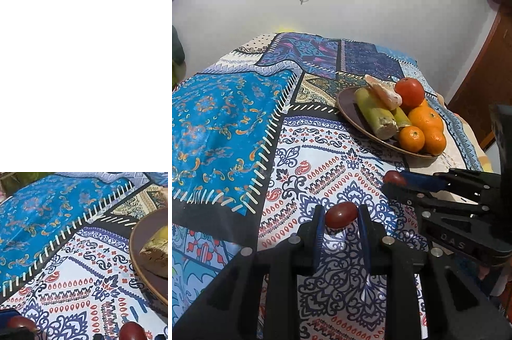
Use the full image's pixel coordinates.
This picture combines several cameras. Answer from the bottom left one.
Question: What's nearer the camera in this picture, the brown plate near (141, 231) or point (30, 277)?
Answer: the brown plate near (141, 231)

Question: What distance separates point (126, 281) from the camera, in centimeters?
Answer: 15.3 cm

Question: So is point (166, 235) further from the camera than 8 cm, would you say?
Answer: yes

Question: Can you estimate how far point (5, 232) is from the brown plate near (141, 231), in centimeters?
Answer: 21.2 cm

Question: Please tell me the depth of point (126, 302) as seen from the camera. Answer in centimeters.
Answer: 13.8 cm

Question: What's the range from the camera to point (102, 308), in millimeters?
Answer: 141 mm

